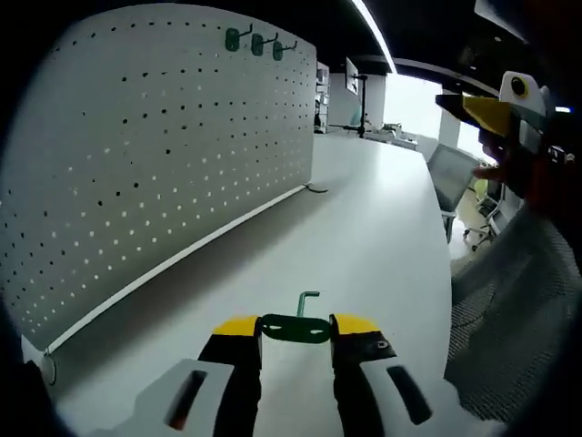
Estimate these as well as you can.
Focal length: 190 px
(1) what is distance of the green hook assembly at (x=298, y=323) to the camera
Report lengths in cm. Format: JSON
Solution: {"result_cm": 10.3}
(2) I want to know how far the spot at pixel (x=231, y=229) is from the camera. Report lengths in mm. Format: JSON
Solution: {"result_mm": 320}
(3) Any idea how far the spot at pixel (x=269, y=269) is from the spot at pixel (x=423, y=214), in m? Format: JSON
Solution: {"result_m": 0.382}
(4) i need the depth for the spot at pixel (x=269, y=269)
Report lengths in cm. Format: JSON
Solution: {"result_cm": 24.8}
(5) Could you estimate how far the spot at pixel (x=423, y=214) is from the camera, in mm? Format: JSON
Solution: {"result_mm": 389}
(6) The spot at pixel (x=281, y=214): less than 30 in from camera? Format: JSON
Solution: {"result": true}
